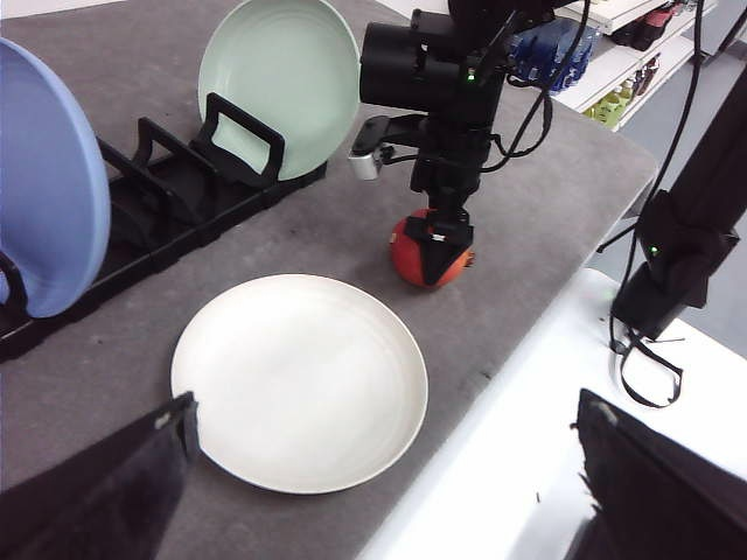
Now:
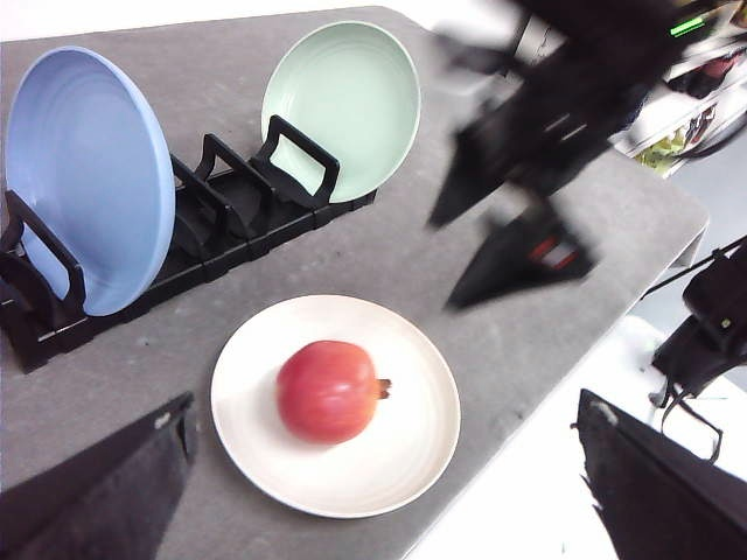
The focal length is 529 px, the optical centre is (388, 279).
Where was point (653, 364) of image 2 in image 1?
[611, 313]
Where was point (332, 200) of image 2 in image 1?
[280, 177]
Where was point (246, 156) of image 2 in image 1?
[186, 139]
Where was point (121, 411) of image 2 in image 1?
[80, 413]
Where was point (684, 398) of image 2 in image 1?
[641, 340]
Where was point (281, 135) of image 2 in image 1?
[221, 114]
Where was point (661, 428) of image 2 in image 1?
[621, 375]
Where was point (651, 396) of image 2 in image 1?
[612, 343]
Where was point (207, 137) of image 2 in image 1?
[141, 121]
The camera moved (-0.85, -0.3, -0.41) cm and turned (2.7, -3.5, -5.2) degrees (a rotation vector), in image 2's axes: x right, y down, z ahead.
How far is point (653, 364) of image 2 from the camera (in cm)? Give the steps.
Match in image 1: (611, 313)
Lens distortion: small
With the camera's turn undone = (611, 313) rotated by (-2.7, 3.5, 5.2) degrees = (646, 362)
Shift in x = 646 - 653 = -7 px, too small to triangulate
Depth by eye ≈ 58.9 cm
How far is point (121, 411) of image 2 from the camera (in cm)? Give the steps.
Match in image 1: (80, 413)
Lens distortion: small
With the camera's turn undone = (80, 413) rotated by (-2.7, 3.5, 5.2) degrees = (107, 408)
Shift in x = 107 - 121 = -14 px
Pixels from centre = 107 - 388 = -281 px
Depth = (focal length * move right - pixels from centre * move ahead) / shift = (529 * (-0.85) - (-281) * (-0.41)) / (-14) = (-449.65 - 115.21) / (-14) = -564.86 / (-14) = 40.3 cm
